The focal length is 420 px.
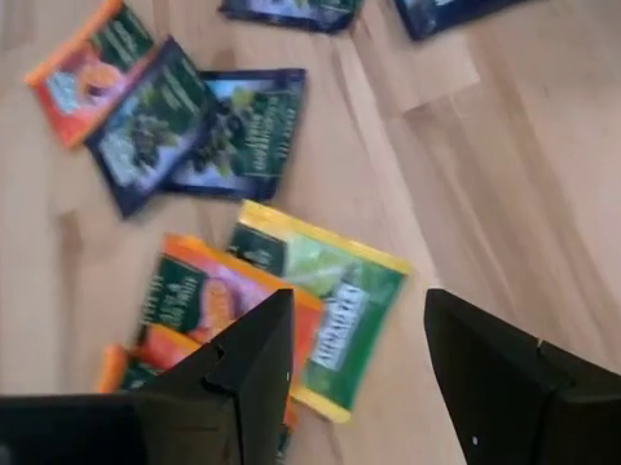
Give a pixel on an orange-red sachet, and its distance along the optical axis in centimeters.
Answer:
(206,304), 17.4 centimeters

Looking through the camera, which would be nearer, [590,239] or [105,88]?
[590,239]

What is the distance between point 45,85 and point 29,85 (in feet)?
0.063

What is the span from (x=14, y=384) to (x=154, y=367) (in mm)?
90

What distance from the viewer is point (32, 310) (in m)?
0.217

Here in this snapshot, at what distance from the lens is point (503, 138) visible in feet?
0.528

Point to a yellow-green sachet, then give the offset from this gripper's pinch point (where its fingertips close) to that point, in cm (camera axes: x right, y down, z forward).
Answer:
(333, 300), offset (-0.6, 0.8, 5.3)

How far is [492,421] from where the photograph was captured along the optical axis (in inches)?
2.80

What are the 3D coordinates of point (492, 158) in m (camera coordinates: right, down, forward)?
(0.071, -0.029, 0.161)

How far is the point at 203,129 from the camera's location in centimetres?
20.0

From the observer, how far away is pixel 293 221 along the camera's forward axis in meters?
0.177

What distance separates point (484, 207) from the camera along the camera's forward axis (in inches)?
6.20

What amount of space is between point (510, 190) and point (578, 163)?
0.026 meters

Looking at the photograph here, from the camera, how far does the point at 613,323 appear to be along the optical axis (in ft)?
0.444

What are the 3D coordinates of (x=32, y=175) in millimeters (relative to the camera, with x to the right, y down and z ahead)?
(-156, -32, 240)

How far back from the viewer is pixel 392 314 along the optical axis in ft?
0.522

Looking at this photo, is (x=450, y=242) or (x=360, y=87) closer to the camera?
(x=450, y=242)

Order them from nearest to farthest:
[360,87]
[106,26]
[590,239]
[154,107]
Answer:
1. [590,239]
2. [360,87]
3. [154,107]
4. [106,26]

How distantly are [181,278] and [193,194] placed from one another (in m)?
0.044
